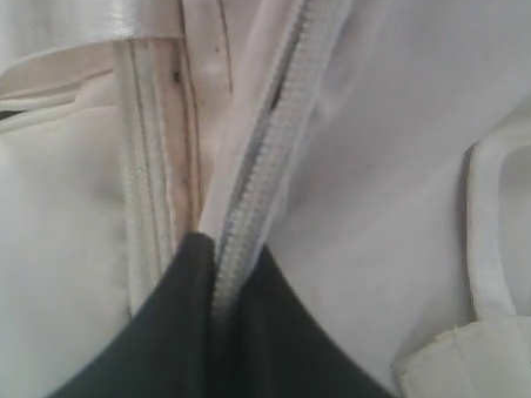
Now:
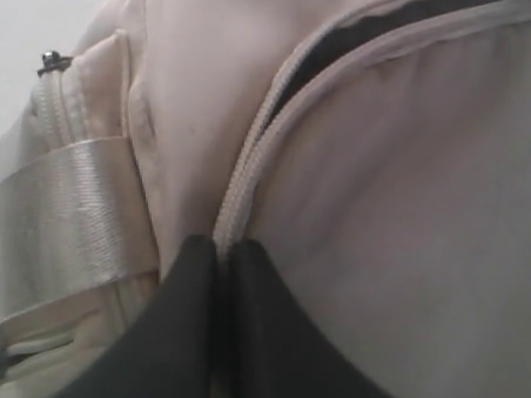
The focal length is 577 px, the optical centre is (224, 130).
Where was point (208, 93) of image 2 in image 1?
out of view
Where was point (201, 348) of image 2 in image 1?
on the gripper
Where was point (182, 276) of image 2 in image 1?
on the gripper
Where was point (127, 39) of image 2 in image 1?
out of view
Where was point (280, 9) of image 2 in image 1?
out of view
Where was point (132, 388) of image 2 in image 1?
on the gripper
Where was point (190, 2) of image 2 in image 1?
out of view
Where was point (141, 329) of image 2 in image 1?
on the gripper
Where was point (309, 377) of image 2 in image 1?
on the gripper
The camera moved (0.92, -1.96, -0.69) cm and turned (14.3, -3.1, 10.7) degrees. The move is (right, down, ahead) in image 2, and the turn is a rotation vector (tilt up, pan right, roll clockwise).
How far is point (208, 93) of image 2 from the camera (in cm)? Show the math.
In image 1: out of view, so can't triangulate
Estimated depth ~ 14.1 cm
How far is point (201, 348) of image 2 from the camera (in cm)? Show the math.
In image 1: it moves with the camera, so can't triangulate
Estimated depth ~ 8.1 cm
